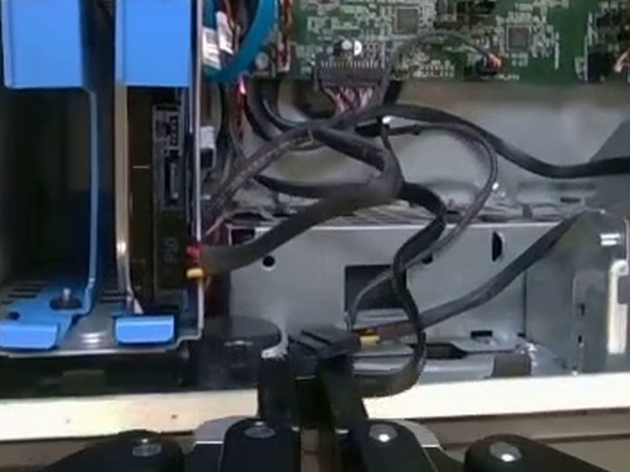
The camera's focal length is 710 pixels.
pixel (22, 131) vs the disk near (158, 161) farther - pixel (22, 131)
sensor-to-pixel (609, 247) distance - 22.8 centimeters
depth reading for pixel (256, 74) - 33.3 centimeters
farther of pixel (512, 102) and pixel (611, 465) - pixel (512, 102)
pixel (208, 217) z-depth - 22.8 centimeters
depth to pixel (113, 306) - 23.1 centimeters
